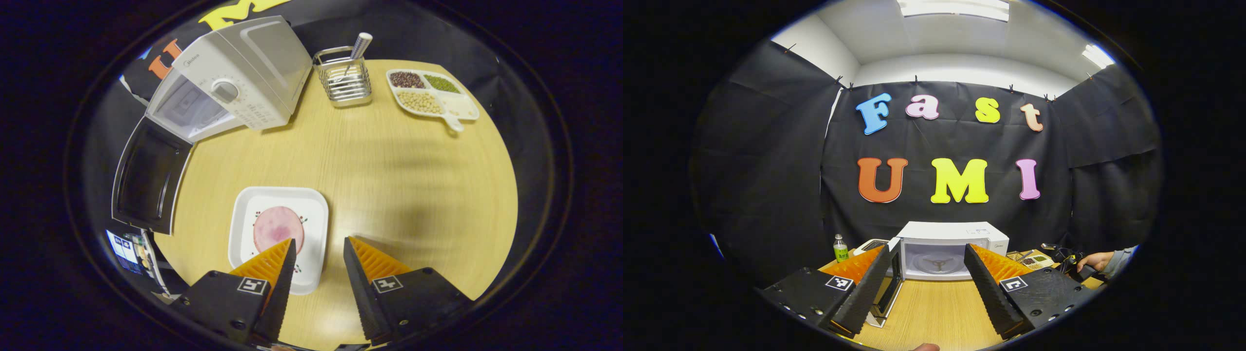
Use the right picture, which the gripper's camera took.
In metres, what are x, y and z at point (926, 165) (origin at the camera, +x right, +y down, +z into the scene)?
(-0.036, -0.085, 0.886)

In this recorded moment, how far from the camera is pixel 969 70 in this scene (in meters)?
1.03

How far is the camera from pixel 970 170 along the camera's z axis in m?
0.88

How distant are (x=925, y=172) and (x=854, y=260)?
0.79 m

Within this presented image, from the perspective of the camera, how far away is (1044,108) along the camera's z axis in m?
0.91

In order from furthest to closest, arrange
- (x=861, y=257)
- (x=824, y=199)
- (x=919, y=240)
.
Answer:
(x=824, y=199) → (x=919, y=240) → (x=861, y=257)

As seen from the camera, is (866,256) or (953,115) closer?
(866,256)

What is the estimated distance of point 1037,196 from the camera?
822mm

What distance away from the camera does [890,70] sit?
1072 mm

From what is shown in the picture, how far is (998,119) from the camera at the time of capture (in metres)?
0.92

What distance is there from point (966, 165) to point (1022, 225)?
553mm

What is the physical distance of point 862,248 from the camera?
1.619ft

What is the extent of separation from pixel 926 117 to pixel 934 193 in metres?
0.54

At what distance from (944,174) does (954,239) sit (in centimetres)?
47.4

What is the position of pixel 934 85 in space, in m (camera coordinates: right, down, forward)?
(0.015, -0.779, 0.960)

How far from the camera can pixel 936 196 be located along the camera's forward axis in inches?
33.73

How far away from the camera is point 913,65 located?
1.07 meters

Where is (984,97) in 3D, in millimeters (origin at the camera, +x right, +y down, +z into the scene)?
(385, -674, 948)

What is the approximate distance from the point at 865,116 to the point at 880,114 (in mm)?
117

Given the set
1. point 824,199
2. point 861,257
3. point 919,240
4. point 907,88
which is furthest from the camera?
point 907,88

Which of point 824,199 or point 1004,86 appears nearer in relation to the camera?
point 824,199

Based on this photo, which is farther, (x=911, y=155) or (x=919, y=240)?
(x=911, y=155)

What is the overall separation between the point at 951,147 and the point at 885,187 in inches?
18.49
